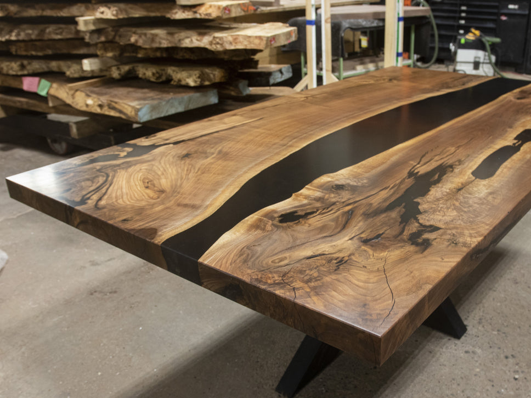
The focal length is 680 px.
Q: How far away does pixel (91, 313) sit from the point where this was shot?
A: Approx. 2.55 metres
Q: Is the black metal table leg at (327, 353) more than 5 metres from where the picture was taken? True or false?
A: False
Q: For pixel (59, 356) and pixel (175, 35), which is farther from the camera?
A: Pixel (175, 35)
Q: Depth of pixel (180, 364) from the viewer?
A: Approx. 2.29 metres
